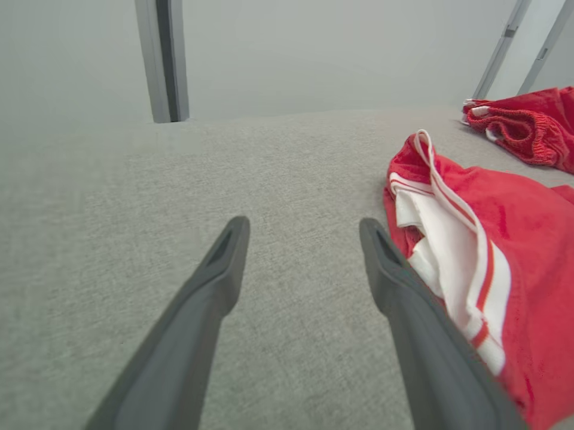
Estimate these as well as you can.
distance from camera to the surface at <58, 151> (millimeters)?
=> 238 mm
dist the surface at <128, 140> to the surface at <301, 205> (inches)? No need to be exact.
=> 6 in
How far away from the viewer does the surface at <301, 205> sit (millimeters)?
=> 198 mm
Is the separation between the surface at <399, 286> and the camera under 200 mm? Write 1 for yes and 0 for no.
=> 1
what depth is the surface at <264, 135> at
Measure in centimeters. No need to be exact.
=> 28 cm
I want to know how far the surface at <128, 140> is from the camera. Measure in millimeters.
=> 255 mm
